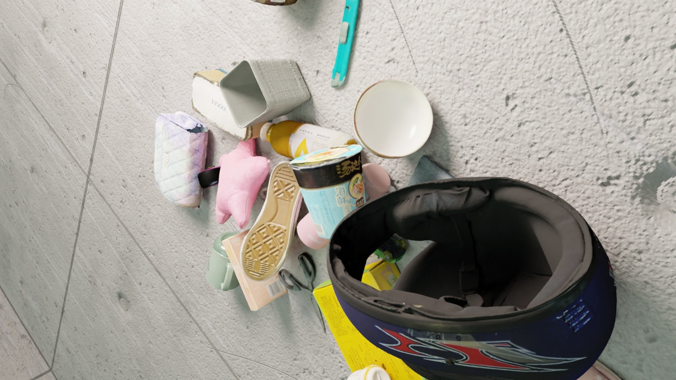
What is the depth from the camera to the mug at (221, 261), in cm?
104.2
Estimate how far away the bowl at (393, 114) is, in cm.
70.7
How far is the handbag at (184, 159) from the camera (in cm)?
107.1
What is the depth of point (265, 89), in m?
0.774
